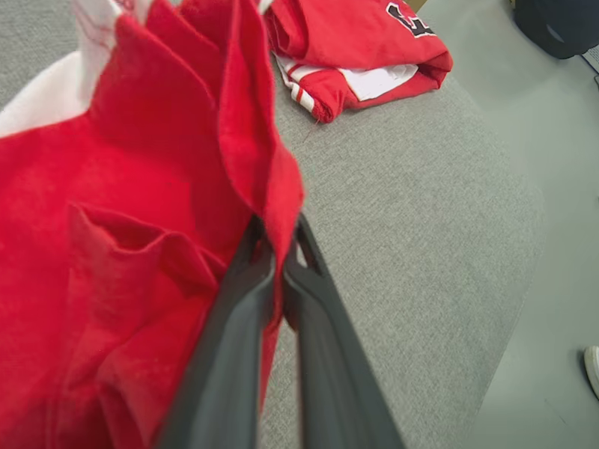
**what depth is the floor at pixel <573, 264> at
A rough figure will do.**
Roughly 39 in

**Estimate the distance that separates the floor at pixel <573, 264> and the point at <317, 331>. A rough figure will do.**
Roughly 45 in

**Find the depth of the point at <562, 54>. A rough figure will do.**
Roughly 67 in

